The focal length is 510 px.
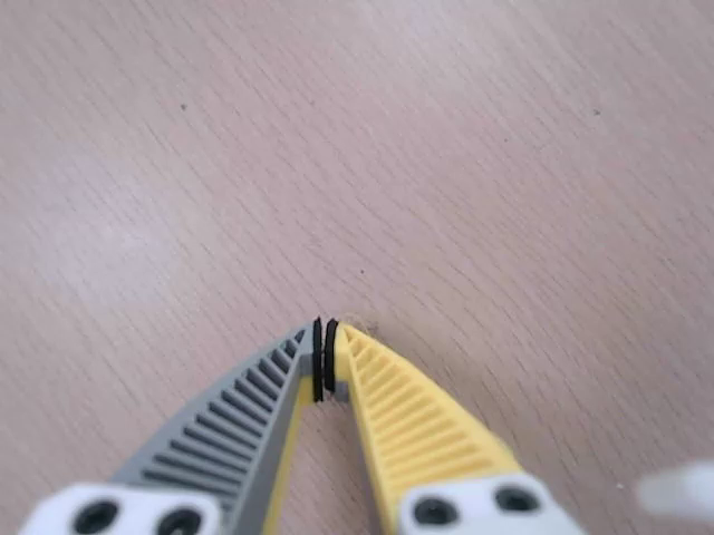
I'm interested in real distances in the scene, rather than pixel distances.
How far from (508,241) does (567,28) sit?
2.43 inches

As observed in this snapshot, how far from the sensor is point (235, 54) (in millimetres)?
143

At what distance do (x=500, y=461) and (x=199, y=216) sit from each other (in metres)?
0.098

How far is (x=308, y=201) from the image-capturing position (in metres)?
0.141

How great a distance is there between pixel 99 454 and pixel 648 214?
0.162 metres

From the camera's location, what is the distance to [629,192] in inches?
5.47

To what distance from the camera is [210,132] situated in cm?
14.2

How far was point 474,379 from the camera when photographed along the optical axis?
137 mm

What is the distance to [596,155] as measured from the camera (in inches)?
5.50

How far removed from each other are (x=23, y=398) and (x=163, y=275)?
0.166 ft

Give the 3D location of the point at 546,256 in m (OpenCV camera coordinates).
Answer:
(0.055, -0.001, 0.139)

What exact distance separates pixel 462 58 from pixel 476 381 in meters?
0.089

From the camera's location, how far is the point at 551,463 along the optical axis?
0.445 ft

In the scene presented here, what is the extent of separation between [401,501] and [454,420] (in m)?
0.022

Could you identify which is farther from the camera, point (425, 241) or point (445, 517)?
point (425, 241)

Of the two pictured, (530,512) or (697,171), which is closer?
(530,512)

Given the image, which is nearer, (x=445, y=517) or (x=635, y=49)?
(x=445, y=517)

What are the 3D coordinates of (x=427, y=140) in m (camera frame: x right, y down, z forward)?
(0.023, -0.033, 0.141)

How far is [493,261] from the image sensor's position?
13.9 cm

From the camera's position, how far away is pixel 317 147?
141mm

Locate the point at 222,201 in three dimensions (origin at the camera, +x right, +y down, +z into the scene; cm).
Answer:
(-3.4, -1.7, 14.1)
